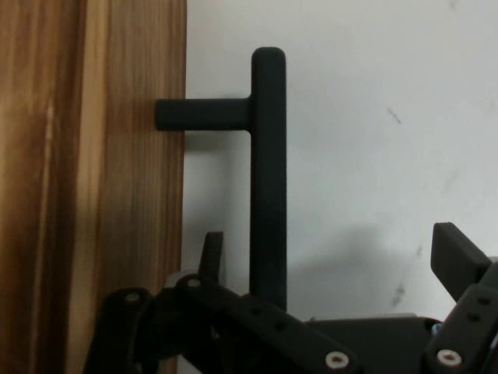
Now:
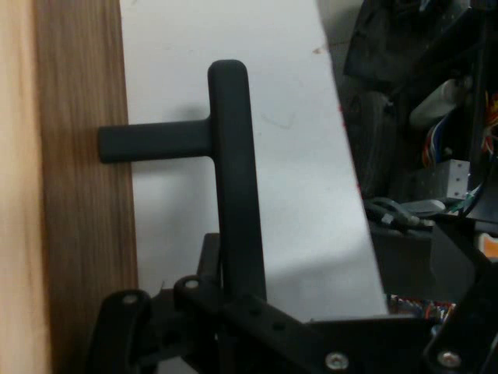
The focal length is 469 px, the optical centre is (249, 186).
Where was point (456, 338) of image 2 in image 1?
on the gripper
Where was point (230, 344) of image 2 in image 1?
on the gripper
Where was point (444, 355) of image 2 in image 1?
on the gripper
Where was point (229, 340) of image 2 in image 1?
on the gripper
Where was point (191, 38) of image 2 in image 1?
out of view
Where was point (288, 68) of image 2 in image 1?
out of view
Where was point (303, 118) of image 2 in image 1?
out of view
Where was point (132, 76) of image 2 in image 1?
out of view
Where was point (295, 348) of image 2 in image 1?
on the gripper
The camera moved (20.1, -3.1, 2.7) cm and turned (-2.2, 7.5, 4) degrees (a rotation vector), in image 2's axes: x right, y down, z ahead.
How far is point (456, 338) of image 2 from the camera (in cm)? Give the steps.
In image 1: it moves with the camera, so can't triangulate
Estimated depth: about 9.9 cm
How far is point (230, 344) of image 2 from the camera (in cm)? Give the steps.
In image 1: it moves with the camera, so can't triangulate
Estimated depth: about 11.3 cm
